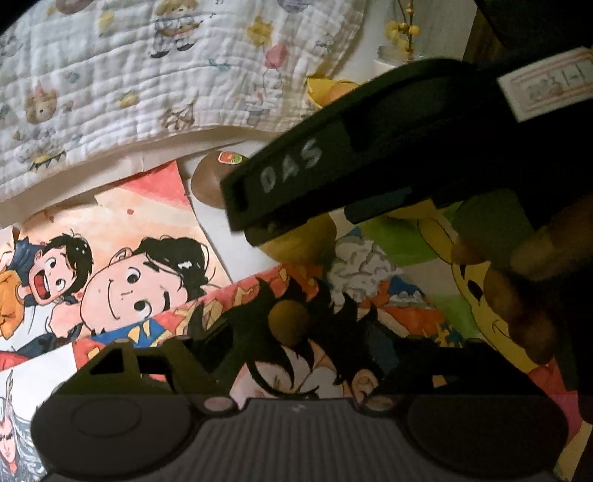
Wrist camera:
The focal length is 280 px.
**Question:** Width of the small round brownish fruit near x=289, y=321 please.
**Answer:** 2.8cm, roughly.

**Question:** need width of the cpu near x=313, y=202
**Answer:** The camera can't see the cpu from here.

